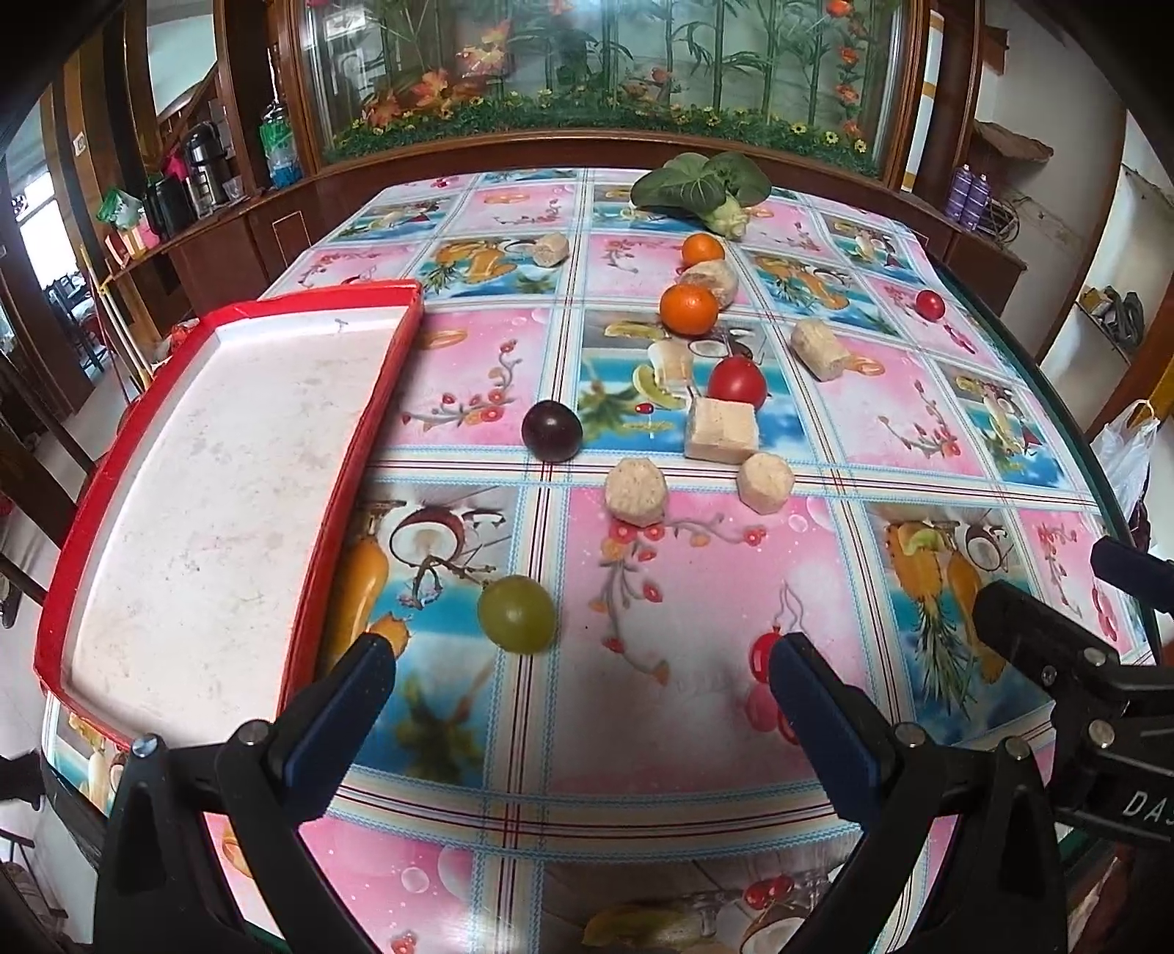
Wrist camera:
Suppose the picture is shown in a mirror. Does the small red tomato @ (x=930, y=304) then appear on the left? yes
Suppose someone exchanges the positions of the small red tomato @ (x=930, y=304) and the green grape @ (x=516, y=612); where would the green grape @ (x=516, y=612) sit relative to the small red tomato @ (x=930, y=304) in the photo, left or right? right
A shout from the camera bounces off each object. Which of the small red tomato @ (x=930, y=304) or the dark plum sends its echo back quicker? the dark plum
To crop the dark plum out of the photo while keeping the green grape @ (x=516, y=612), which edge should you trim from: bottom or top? top
